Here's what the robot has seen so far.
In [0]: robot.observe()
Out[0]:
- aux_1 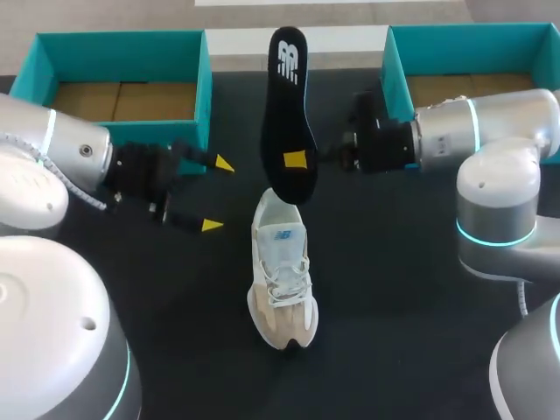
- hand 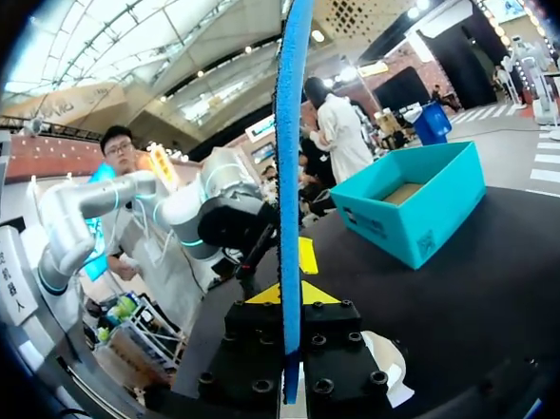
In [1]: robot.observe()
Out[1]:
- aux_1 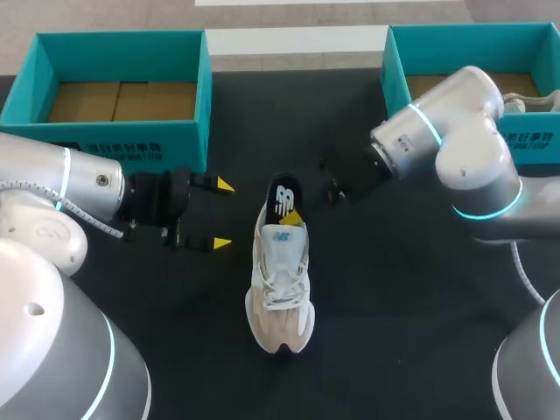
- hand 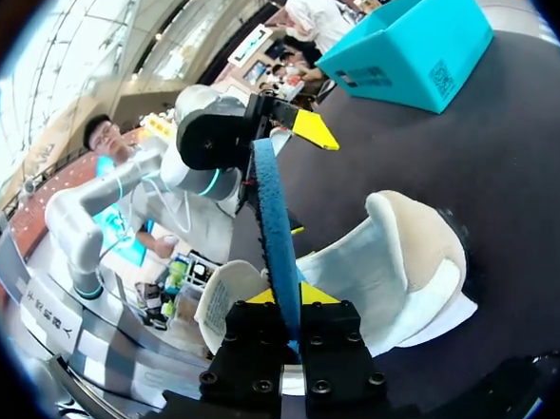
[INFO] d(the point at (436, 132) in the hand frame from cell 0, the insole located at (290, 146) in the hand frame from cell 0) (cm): 319
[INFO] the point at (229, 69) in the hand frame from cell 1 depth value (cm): 528
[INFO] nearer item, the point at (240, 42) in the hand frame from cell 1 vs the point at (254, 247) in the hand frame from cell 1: point at (254, 247) in the hand frame from cell 1
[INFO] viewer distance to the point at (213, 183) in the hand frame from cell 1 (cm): 38
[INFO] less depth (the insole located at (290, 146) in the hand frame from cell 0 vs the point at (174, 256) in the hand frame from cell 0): insole located at (290, 146) in the hand frame from cell 0
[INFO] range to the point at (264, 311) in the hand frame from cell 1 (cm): 8
